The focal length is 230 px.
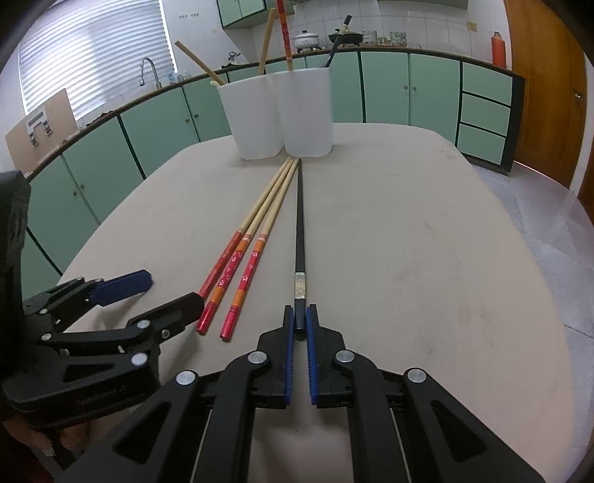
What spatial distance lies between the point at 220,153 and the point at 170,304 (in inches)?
13.64

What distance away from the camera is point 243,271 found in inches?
6.49

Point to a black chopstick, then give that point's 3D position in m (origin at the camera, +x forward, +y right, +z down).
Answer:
(300, 229), at (0.184, 0.003, -0.010)

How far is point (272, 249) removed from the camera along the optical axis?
6.99 inches

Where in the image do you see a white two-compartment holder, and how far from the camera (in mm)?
[283, 111], 267 mm

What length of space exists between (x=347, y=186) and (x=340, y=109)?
5.934 ft

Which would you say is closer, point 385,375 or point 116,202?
point 385,375

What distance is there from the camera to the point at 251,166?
0.310 meters

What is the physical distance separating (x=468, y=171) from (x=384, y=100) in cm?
158.5

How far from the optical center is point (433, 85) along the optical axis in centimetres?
110.4

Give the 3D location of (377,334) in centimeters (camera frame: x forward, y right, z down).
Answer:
(11.4, 4.4, 5.0)

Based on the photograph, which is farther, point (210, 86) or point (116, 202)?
point (210, 86)

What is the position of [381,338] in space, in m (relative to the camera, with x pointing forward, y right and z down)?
(0.112, 0.046, 0.052)

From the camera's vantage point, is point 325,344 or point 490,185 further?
point 490,185

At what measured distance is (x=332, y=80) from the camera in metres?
1.524

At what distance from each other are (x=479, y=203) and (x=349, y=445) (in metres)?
0.236

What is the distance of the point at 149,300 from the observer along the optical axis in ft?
0.516

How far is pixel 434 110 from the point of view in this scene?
1.226m

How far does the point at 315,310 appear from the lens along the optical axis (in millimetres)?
113
